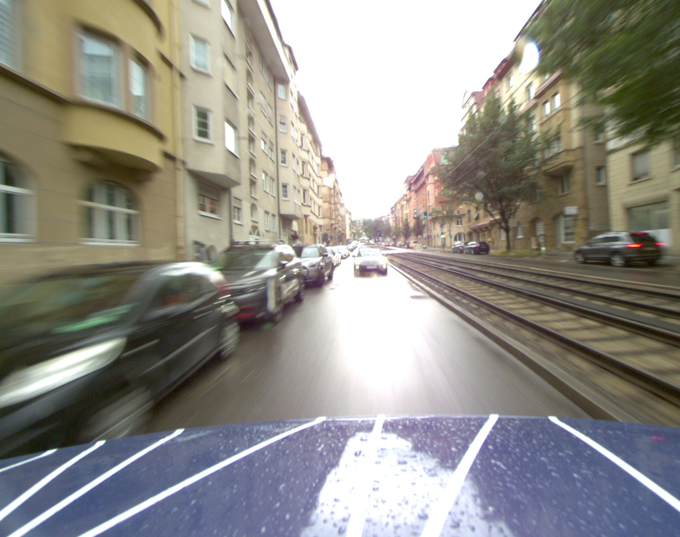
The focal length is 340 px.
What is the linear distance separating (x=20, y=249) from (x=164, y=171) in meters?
5.27

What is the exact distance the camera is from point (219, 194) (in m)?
15.8

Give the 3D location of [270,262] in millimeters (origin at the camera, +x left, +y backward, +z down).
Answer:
(1622, -8562, -188)

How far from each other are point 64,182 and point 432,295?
30.0ft

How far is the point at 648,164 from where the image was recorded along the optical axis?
1705 centimetres

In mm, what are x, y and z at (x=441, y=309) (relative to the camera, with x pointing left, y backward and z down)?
(-2497, -7952, 986)

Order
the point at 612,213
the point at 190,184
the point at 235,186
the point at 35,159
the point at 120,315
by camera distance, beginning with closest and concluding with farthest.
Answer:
the point at 120,315, the point at 35,159, the point at 190,184, the point at 235,186, the point at 612,213

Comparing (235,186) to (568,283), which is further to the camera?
(235,186)

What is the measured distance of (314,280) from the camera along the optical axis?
12.5 m

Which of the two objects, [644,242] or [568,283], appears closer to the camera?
[568,283]

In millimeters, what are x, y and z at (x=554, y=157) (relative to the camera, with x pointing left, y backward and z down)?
(-16149, -22808, -8301)

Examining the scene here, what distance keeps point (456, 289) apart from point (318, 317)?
565 cm

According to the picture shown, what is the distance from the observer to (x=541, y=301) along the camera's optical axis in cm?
760

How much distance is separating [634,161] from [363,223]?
1970 inches

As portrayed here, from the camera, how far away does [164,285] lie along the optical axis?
12.9 feet

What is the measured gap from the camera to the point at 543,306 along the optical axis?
24.8 ft

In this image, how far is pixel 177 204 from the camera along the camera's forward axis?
12.3 meters

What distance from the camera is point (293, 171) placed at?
27.5 m

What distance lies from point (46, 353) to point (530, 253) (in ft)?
94.4

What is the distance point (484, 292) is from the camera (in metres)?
10.6

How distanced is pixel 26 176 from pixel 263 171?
1630 cm

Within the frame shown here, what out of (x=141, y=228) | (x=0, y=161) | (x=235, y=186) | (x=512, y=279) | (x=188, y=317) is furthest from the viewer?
(x=235, y=186)

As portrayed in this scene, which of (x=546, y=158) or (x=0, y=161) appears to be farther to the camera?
(x=546, y=158)
